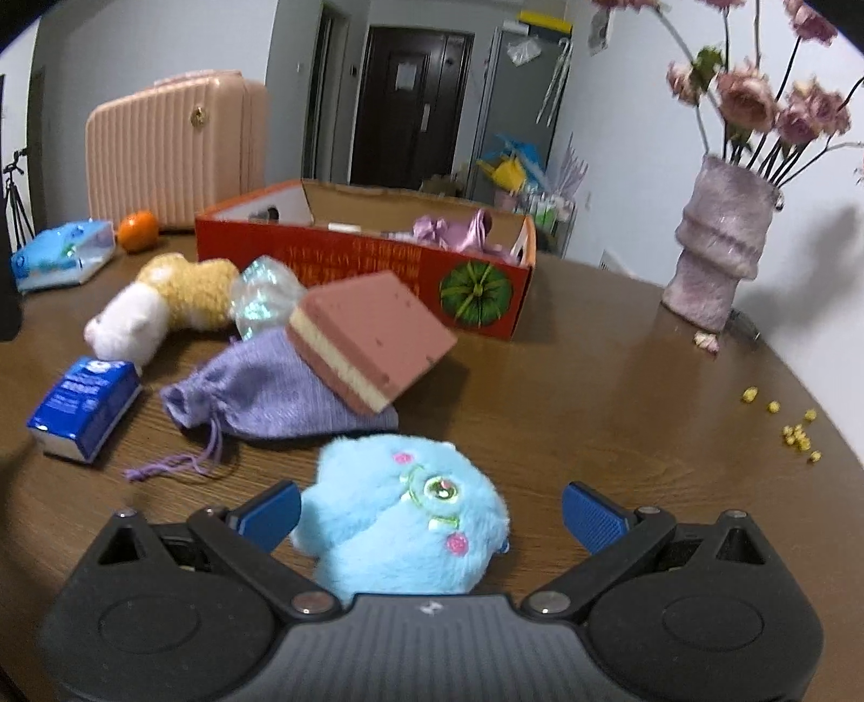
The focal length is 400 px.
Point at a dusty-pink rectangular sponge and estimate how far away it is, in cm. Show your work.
Location: (364, 332)
Edges: (319, 286), (413, 383)
Size in pixels = sqrt((413 - 319)^2 + (383 - 286)^2) = 135 px
Physical size ≈ 7.1 cm
Distance from the camera = focal length * physical size / size in pixels = 400 * 7.1 / 135 = 21.0 cm
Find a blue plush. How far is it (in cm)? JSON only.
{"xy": [397, 515], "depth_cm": 15.1}
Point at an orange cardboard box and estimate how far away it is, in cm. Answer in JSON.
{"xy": [328, 230], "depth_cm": 30.6}
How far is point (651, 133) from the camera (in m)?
1.000
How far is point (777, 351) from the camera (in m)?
0.495
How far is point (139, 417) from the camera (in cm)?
20.6
